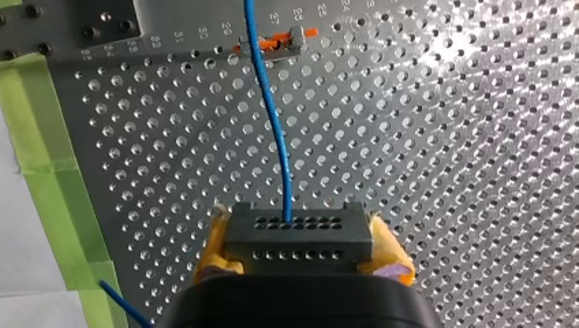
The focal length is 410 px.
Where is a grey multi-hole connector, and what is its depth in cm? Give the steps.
Pixel: (316, 245)
Edges: (225, 239), (370, 238)
Size in pixels = sqrt((370 - 225)^2 + (239 - 238)^2) = 145 px
Physical size: about 4.1 cm
Distance from the camera = focal length * physical size / size in pixels = 410 * 4.1 / 145 = 11.6 cm
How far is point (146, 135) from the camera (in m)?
0.37
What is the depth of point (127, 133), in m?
0.36
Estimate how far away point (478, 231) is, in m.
0.39
